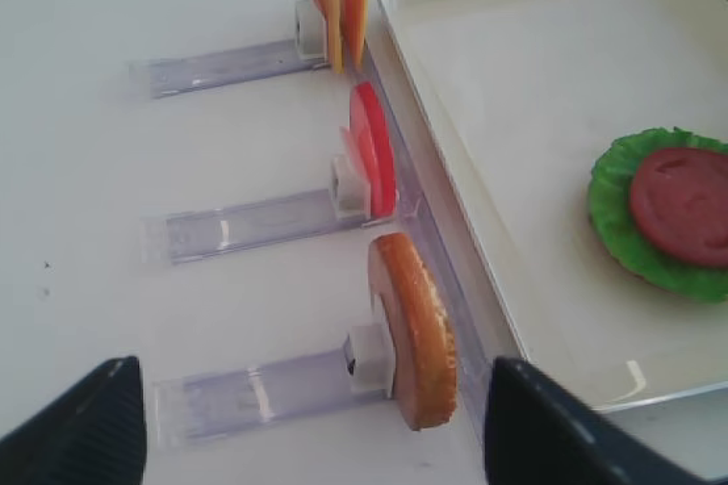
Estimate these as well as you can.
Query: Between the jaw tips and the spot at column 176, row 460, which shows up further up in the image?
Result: The jaw tips.
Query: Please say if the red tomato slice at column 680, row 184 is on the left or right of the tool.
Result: Right.
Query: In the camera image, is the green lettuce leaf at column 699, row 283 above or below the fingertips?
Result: Above.
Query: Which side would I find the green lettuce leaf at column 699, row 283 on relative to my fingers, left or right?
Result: Right.
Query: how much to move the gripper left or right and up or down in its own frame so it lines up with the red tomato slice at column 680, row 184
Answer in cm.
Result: Right: 22.3 centimetres, then down: 4.4 centimetres.
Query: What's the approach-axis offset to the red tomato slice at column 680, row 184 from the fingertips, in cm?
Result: About 26.6 centimetres.
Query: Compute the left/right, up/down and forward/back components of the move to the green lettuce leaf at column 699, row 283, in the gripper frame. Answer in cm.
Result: Right: 21.8 centimetres, then down: 8.7 centimetres, then forward: 22.1 centimetres.
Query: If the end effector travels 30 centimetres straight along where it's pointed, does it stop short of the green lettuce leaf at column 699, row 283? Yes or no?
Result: No.
